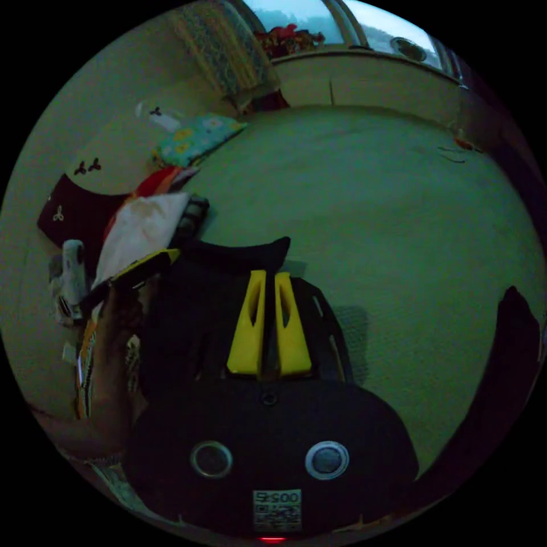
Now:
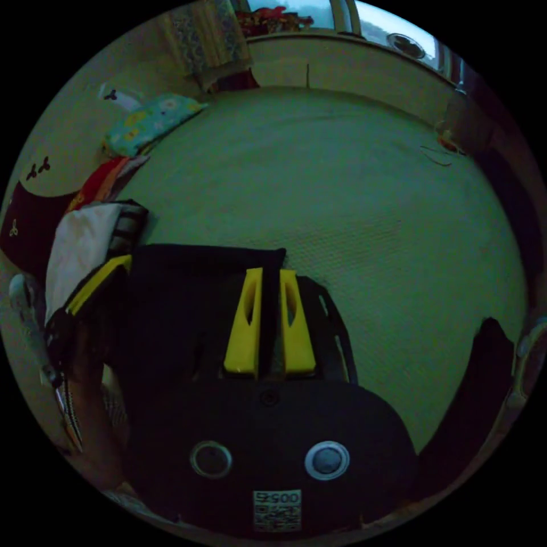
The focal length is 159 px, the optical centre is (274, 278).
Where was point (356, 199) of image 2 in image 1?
[384, 193]
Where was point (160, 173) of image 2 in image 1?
[215, 180]
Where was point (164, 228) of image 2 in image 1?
[227, 218]
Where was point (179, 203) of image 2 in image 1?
[239, 200]
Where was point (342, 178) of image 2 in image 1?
[371, 178]
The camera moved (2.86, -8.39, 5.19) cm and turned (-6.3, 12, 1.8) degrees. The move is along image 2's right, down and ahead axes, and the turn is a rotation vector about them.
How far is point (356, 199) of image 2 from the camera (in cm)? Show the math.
Match in image 1: (384, 193)
Lens distortion: too large to triangulate
Depth by eye ≈ 23.8 cm
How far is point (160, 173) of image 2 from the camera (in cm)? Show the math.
Match in image 1: (215, 180)
Lens distortion: too large to triangulate
Depth by eye ≈ 36.6 cm
